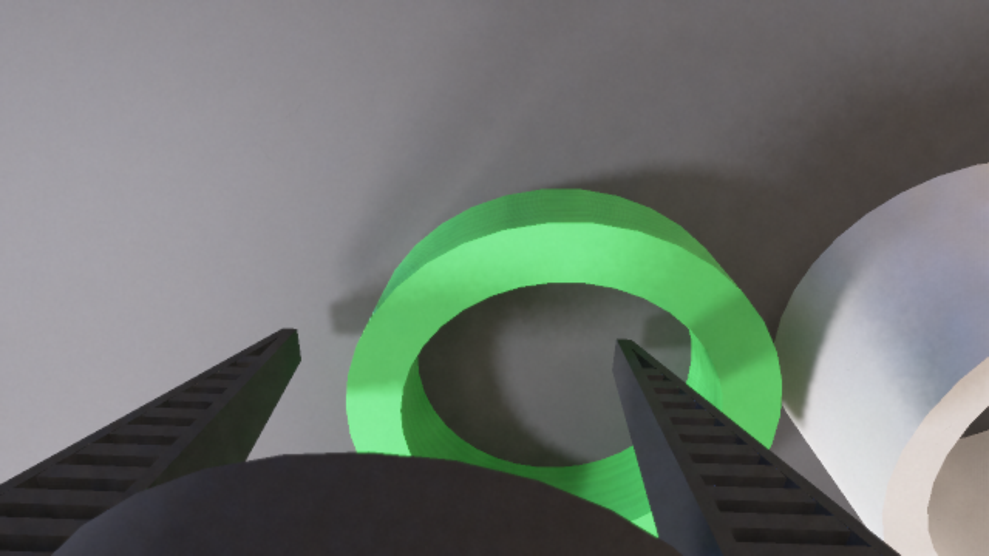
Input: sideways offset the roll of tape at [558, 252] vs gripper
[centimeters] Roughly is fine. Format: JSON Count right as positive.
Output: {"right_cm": 2}
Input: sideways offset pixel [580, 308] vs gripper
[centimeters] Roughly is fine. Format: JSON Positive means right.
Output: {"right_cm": 3}
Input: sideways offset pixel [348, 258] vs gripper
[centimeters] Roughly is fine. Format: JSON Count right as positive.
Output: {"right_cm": -3}
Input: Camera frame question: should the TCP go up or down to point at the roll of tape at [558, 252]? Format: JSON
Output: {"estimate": "up"}
